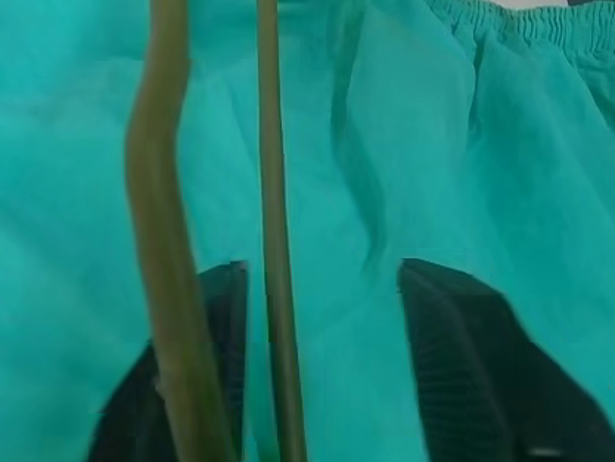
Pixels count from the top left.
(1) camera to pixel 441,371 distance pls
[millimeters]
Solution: 78 millimeters, roughly.
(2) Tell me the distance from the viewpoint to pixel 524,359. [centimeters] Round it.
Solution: Somewhere near 7 centimeters.
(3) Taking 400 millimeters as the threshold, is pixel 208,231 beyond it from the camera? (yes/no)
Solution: no
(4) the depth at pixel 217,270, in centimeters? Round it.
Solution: Its depth is about 9 centimeters.
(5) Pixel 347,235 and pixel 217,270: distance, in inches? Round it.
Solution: They're about 4 inches apart.
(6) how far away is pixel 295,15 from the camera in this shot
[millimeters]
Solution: Looks like 241 millimeters.
